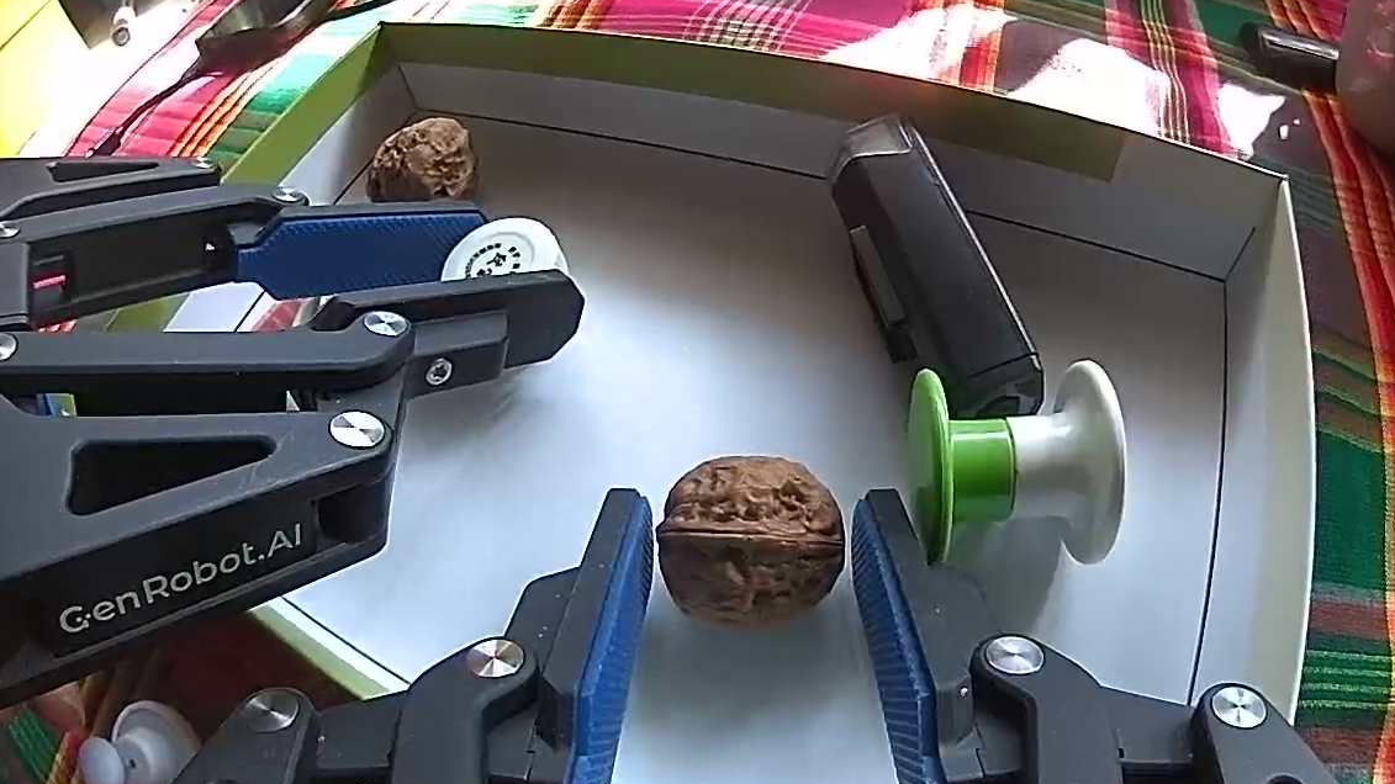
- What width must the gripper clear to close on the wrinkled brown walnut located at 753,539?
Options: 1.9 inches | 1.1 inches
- 1.1 inches
